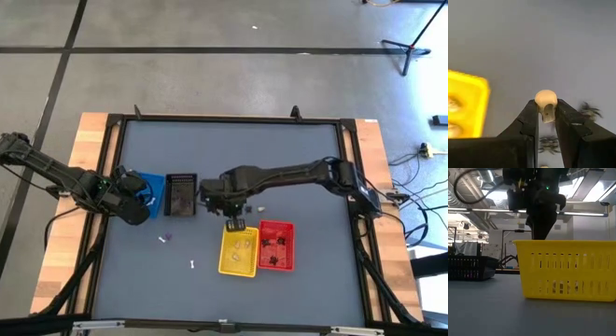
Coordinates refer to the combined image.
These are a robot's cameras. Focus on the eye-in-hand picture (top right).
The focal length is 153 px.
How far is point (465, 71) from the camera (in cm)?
17.7
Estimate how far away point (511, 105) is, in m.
0.186
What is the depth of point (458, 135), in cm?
18.2
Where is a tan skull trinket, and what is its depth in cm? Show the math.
Pixel: (545, 102)
Edges: (542, 90), (554, 120)
Size in the image = √((554 − 542)² + (120 − 90)²) = 32 px
Real size ≈ 2.2 cm
Distance = focal length × real size ÷ size in the image = 153 × 2.2 ÷ 32 = 10.5 cm
